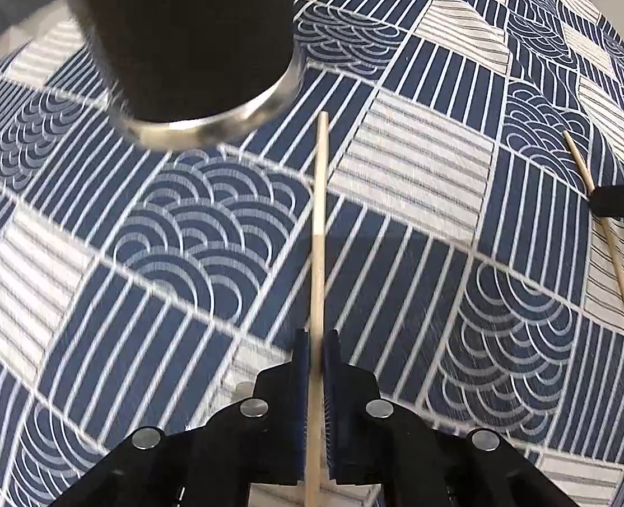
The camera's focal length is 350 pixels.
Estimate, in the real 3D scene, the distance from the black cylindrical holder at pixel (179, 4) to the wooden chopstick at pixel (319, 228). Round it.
10cm
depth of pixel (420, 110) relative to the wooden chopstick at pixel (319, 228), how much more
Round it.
3cm
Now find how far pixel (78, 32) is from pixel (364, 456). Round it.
33cm
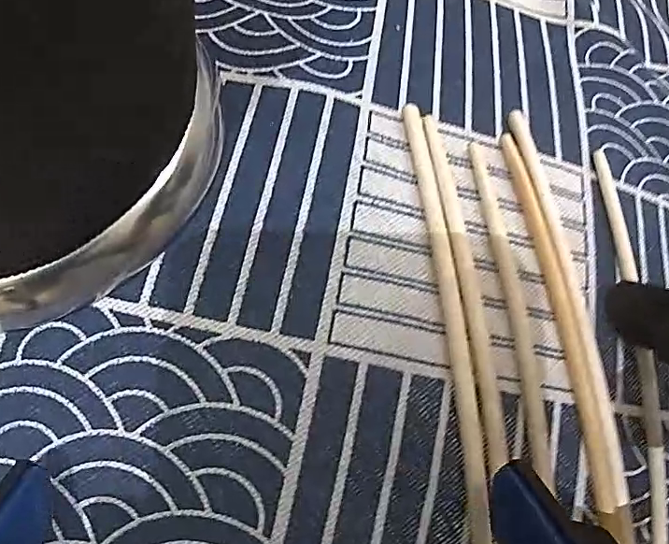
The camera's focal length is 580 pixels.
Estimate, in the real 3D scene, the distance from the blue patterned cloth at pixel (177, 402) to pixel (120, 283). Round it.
3cm
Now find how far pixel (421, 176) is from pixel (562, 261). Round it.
5cm
